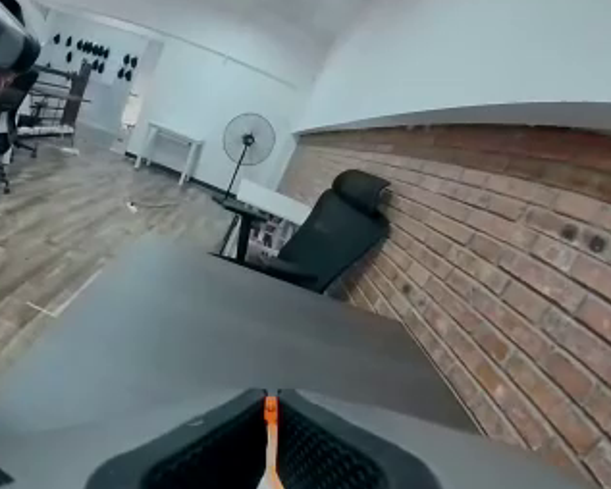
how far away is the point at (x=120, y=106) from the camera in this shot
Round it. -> I'd estimate 4.3 m.
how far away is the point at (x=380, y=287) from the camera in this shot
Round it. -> I'd estimate 1.1 m.
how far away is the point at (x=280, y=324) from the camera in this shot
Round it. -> I'd estimate 0.6 m.
